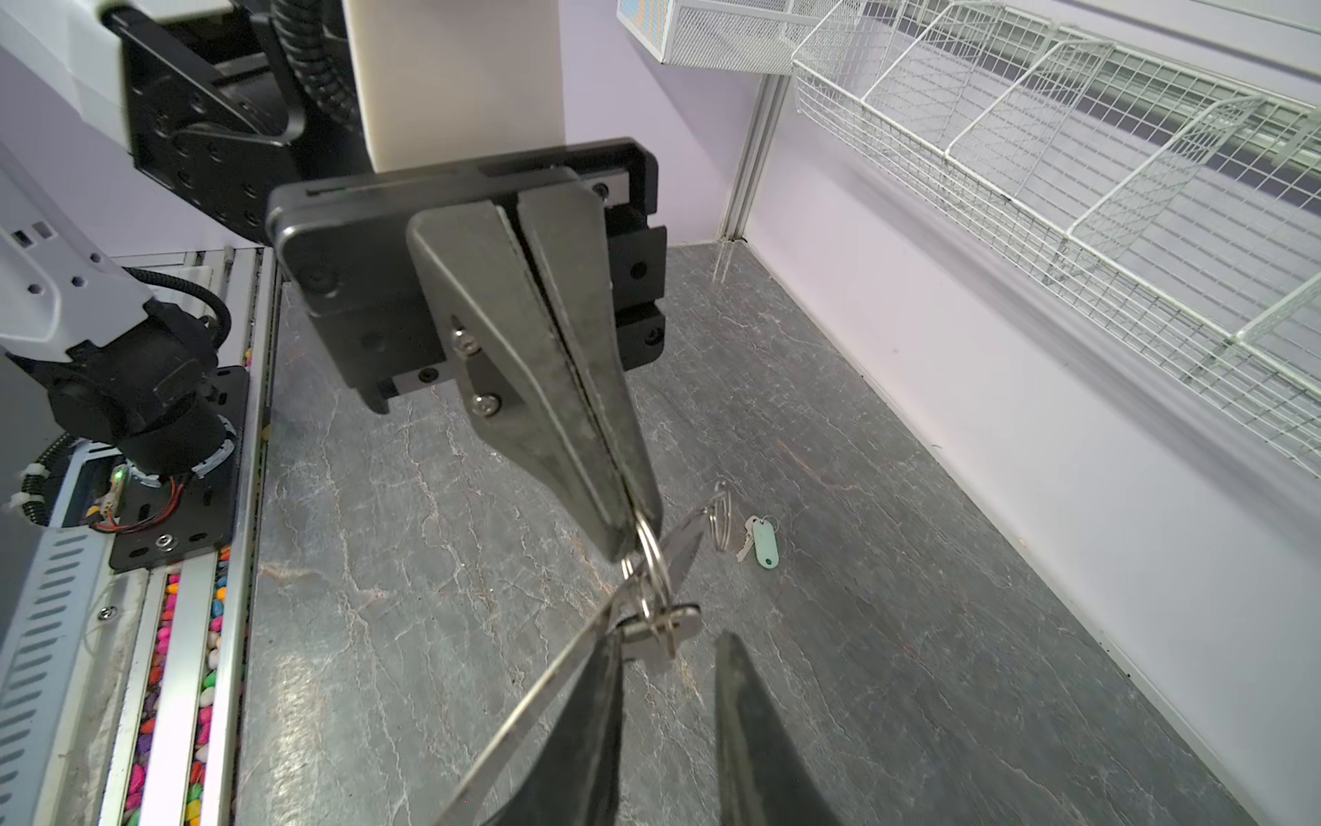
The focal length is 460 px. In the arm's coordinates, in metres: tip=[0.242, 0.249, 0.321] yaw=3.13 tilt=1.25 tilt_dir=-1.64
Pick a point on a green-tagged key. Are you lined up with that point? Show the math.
Green-tagged key: at (762, 541)
Spot straight below the gripper: (581, 822)
Error right in the image ~ 0.155 m
Error up in the image ~ 0.208 m
Image right, in the arm's axes = (cos(yaw), sin(yaw)) = (cos(3.13), sin(3.13)) = (-1.000, 0.012)
Image up, in the arm's axes = (-sin(yaw), cos(yaw)) = (-0.012, -1.000)
Move = error right * image right + error up * image up = 0.155 * (-1.000, 0.012) + 0.208 * (-0.012, -1.000) = (-0.157, -0.206) m
New position = tip + move = (0.242, 0.249) + (-0.157, -0.206) = (0.085, 0.043) m
Distance to move = sqrt((-0.157)**2 + (-0.206)**2) = 0.259 m
Lined up (within 0.02 m)? 0.259 >= 0.02, so no
